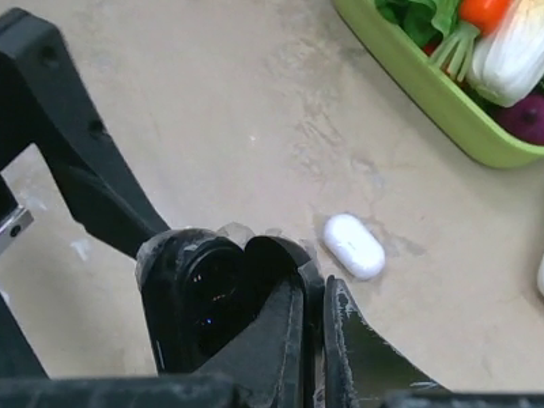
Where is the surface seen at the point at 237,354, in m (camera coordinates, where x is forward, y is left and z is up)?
(0.089, 0.006, -0.025)

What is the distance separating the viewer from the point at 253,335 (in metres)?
0.098

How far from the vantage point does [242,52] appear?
0.588 metres

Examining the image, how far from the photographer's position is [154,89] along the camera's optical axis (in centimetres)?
55.0

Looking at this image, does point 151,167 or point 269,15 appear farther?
point 269,15

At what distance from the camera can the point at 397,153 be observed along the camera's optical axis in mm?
562

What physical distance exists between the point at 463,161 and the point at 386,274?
0.547 feet

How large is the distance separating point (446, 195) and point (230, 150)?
0.747ft

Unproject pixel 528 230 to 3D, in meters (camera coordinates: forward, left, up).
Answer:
(0.545, -0.272, -0.028)

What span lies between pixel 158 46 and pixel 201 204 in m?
0.186

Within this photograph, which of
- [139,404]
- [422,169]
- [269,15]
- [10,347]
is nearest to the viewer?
[139,404]

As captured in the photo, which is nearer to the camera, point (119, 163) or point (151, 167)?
point (119, 163)

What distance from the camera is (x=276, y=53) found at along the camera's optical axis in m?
0.595

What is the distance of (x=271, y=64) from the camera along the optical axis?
587 millimetres

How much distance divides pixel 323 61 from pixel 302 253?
0.497m

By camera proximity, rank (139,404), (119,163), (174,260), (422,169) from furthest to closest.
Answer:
(422,169) → (119,163) → (174,260) → (139,404)

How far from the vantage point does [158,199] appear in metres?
0.498

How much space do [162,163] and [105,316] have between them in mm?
150

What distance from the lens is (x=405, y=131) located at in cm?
57.7

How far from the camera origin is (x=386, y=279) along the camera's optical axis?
0.498m

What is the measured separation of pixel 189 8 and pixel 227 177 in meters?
0.212

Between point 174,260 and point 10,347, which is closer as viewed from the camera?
point 174,260

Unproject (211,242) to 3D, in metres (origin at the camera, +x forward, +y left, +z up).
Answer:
(0.137, 0.015, -0.010)
